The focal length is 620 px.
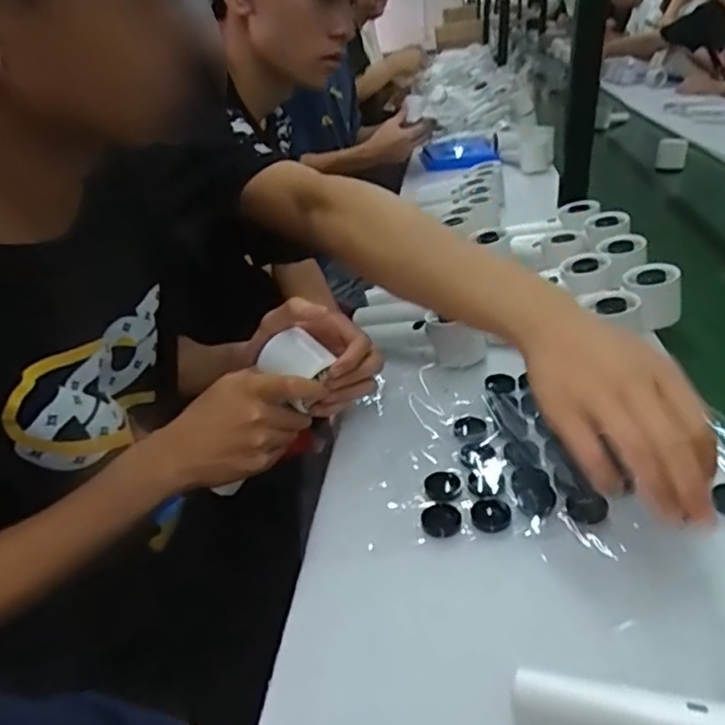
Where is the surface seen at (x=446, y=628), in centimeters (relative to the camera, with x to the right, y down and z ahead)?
(5.7, 18.1, 42.4)

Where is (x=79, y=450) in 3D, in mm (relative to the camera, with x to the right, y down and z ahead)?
(-226, 71, 503)

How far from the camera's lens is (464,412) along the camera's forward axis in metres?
0.599

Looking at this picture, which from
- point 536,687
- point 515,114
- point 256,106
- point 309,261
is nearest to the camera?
point 536,687

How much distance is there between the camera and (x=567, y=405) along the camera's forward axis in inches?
16.03

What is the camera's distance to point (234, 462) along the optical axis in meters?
0.521

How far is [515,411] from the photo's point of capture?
579 millimetres

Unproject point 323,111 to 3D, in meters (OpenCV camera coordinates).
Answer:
(-0.084, -0.541, 1.337)

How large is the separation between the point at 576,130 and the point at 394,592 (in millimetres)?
789

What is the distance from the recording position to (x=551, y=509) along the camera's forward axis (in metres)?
0.465

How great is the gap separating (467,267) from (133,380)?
351 mm

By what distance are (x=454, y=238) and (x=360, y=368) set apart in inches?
5.72

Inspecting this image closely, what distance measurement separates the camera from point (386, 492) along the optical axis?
1.660 feet

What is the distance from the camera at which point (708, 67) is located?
223.1cm

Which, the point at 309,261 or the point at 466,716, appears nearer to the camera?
the point at 466,716

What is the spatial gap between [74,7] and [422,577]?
1.455 ft

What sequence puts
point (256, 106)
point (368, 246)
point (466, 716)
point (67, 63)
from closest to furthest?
1. point (466, 716)
2. point (67, 63)
3. point (368, 246)
4. point (256, 106)

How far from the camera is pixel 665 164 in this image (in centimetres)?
130.8

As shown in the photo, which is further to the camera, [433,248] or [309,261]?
[309,261]

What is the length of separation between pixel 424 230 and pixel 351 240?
8.4 centimetres

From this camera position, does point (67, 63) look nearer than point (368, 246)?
Yes

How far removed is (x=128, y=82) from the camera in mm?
518
